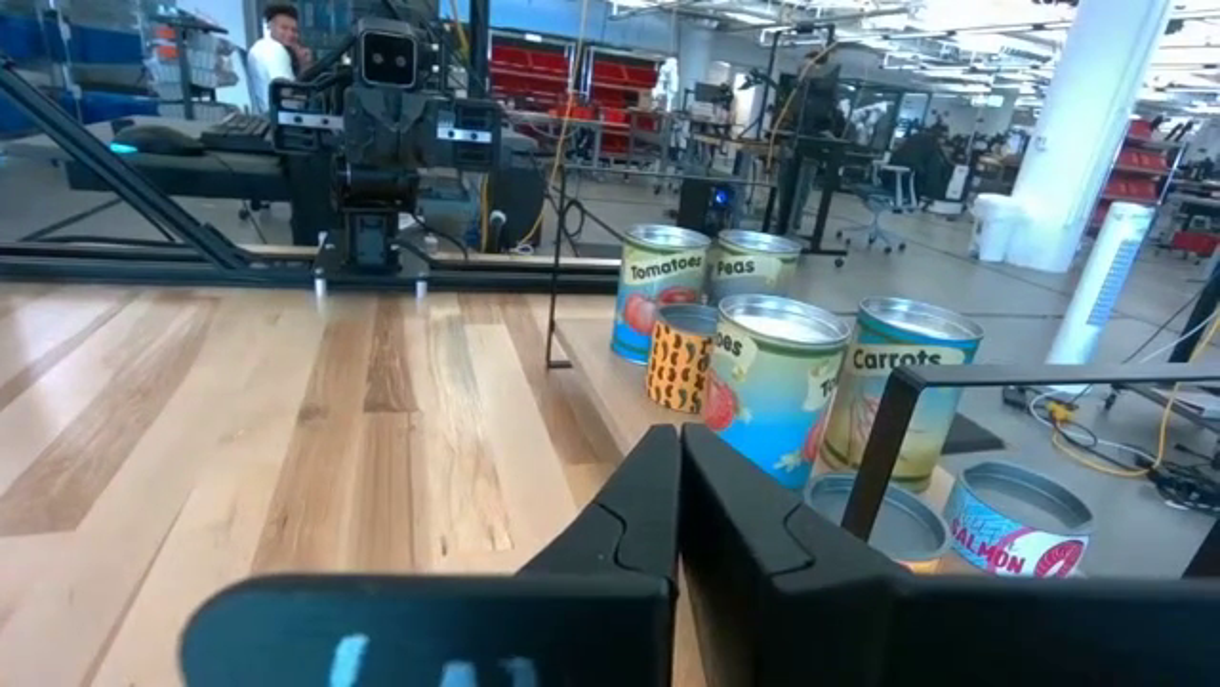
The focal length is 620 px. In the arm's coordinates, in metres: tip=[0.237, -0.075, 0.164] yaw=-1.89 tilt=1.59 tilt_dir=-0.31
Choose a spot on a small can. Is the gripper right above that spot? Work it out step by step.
Small can: pixel (679, 357)
Spot straight below the gripper: below the image
Offset right in the image ≈ 0.040 m
Offset up in the image ≈ 0.297 m
Image right, in the arm's axes = (cos(yaw), sin(yaw)) = (cos(-1.89), sin(-1.89)) = (-0.314, -0.949)
Image up, in the arm's axes = (-sin(yaw), cos(yaw)) = (0.949, -0.314)
Move = offset right × image right + offset up × image up = 0.040 × (-0.314, -0.949) + 0.297 × (0.949, -0.314) = (0.269, -0.131) m
Goal = tip + move = (0.237, -0.075) + (0.269, -0.131) = (0.506, -0.206) m
Length of the move = √(0.269² + (-0.131)²) = 0.299 m
Lined up (within 0.02 m)? 0.299 ≥ 0.02, so no
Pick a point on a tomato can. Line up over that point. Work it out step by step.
Tomato can: pixel (664, 287)
Spot straight below the gripper: below the image
Offset right in the image ≈ 0.030 m
Offset up in the image ≈ 0.366 m
Image right, in the arm's axes = (cos(yaw), sin(yaw)) = (cos(-1.89), sin(-1.89)) = (-0.314, -0.949)
Image up, in the arm's axes = (-sin(yaw), cos(yaw)) = (0.949, -0.314)
Move = offset right × image right + offset up × image up = 0.030 × (-0.314, -0.949) + 0.366 × (0.949, -0.314) = (0.338, -0.143) m
Goal = tip + move = (0.237, -0.075) + (0.338, -0.143) = (0.575, -0.218) m
Length of the move = √(0.338² + (-0.143)²) = 0.367 m
Lined up already (within 0.02 m)? 0.367 ≥ 0.02, so no
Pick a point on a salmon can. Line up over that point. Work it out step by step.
Salmon can: pixel (1016, 520)
Spot straight below the gripper: below the image
Offset right in the image ≈ 0.198 m
Offset up in the image ≈ 0.160 m
Image right, in the arm's axes = (cos(yaw), sin(yaw)) = (cos(-1.89), sin(-1.89)) = (-0.314, -0.949)
Image up, in the arm's axes = (-sin(yaw), cos(yaw)) = (0.949, -0.314)
Move = offset right × image right + offset up × image up = 0.198 × (-0.314, -0.949) + 0.160 × (0.949, -0.314) = (0.090, -0.238) m
Goal = tip + move = (0.237, -0.075) + (0.090, -0.238) = (0.327, -0.313) m
Length of the move = √(0.090² + (-0.238)²) = 0.254 m
Lined up already (within 0.02 m)? 0.254 ≥ 0.02, so no
